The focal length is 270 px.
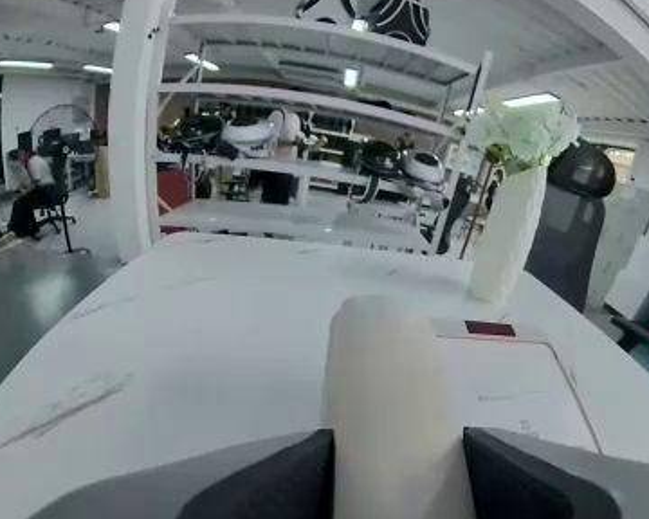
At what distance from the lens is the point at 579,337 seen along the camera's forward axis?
0.26 m

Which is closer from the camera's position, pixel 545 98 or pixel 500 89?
pixel 545 98

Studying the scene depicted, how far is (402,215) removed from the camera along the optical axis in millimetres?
2306

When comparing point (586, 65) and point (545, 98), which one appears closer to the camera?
point (586, 65)

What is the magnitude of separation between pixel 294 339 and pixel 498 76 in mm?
4396

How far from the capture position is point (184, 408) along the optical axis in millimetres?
179

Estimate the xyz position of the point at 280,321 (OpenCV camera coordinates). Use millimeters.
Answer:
(-46, 63, 280)

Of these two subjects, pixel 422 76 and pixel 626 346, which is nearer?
pixel 626 346

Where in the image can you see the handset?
(388, 386)

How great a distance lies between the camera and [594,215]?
0.61m

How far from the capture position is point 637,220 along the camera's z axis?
1.84 meters

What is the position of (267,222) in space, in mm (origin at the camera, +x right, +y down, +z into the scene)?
(-389, -252, 1912)

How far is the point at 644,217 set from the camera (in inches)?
68.95

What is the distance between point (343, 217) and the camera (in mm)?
2258

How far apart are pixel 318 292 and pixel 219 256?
0.566ft

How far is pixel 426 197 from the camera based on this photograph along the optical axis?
5.293 feet

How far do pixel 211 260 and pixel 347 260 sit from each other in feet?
0.66

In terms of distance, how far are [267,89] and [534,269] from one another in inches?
61.88
